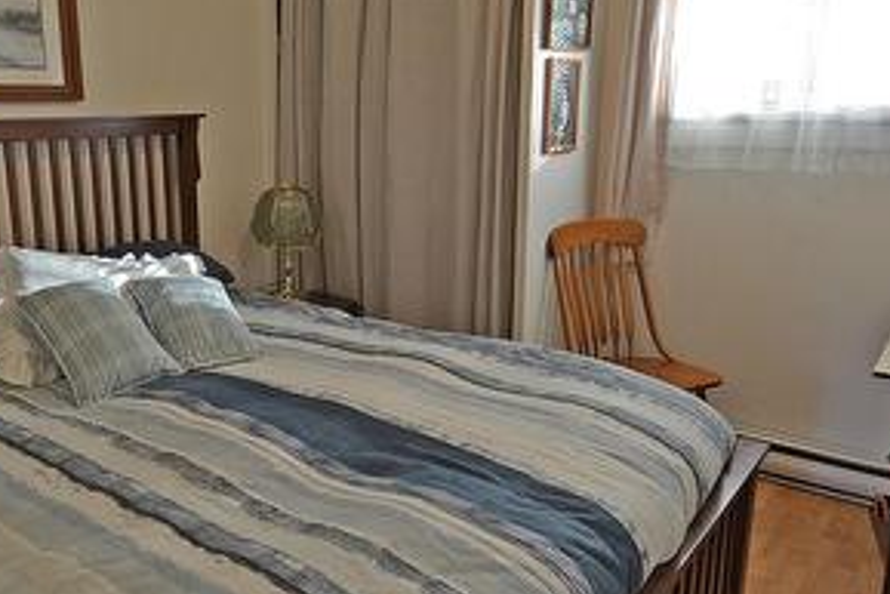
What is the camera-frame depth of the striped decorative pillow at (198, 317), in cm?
221.9
